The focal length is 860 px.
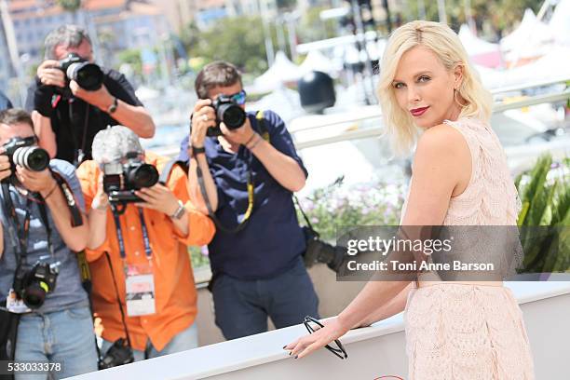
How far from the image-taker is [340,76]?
186 feet

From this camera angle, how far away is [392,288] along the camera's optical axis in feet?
6.61

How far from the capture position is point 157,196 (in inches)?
129

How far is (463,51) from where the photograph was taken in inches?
80.2

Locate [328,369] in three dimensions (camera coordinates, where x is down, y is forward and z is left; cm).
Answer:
(49, 234, -12)

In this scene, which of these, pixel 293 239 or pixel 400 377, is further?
pixel 293 239

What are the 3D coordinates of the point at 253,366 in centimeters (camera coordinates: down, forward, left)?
(47, 229, 8)

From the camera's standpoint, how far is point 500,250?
201 centimetres

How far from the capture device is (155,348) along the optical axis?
10.9 ft

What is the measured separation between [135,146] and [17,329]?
80 centimetres

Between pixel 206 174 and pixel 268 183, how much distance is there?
27 centimetres

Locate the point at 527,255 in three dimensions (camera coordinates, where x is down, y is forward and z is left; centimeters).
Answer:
(28, 368, -104)

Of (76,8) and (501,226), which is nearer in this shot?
(501,226)

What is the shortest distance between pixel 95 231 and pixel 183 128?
39.5m

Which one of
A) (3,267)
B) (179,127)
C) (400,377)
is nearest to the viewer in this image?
(400,377)

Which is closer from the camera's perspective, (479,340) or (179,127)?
(479,340)

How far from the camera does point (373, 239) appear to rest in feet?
14.6

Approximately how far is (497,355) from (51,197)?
1.89 meters

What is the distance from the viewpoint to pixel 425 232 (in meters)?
1.95

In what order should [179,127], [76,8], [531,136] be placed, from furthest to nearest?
[76,8] > [179,127] > [531,136]

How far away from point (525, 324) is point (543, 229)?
1.36 m

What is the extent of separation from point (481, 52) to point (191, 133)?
20571 millimetres

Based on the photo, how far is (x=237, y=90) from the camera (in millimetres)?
3557
